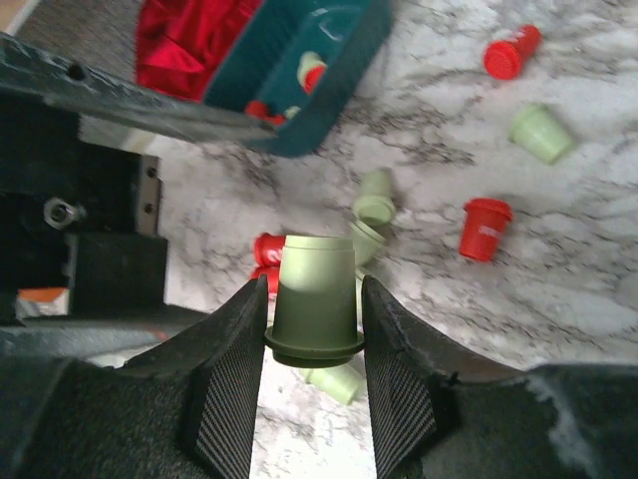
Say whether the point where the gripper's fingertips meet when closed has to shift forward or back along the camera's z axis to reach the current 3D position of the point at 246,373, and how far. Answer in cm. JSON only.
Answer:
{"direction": "back", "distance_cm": 5.2}

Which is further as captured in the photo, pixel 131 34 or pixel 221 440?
pixel 131 34

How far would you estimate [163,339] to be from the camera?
160 millimetres

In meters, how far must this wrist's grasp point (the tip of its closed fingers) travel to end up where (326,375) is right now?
0.166

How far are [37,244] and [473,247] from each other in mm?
266

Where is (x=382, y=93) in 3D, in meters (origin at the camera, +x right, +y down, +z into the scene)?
(0.065, -0.159, 0.417)

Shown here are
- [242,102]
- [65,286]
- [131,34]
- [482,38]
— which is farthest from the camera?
[131,34]

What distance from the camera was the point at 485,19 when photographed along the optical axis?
39.1cm

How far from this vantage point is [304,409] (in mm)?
322

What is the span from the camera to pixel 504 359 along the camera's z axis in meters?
0.269

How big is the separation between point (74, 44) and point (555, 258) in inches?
28.12

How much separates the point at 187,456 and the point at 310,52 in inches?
18.35

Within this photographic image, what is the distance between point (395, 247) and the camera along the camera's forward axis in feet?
1.115

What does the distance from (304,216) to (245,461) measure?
0.313 meters

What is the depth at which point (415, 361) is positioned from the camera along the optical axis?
0.074 m

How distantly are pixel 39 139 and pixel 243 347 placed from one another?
14.5 cm

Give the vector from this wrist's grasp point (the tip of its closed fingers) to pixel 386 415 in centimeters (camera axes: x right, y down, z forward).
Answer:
(2.1, 2.4, -5.5)

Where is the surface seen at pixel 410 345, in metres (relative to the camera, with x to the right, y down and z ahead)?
(0.019, 0.022, 0.085)

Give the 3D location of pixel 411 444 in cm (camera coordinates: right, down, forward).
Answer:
(1.6, 3.7, 7.0)

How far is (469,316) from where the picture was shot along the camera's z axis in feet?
0.954

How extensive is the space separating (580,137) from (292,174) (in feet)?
0.876

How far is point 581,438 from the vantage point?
32mm

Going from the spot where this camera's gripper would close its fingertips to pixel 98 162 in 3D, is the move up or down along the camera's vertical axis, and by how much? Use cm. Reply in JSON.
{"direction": "up", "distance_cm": 5.9}

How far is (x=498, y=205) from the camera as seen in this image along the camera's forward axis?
281mm

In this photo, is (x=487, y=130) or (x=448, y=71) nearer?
(x=487, y=130)

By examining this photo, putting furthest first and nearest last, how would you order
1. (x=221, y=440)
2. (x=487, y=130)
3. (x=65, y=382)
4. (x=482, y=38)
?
(x=482, y=38)
(x=487, y=130)
(x=221, y=440)
(x=65, y=382)

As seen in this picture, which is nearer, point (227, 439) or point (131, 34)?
point (227, 439)
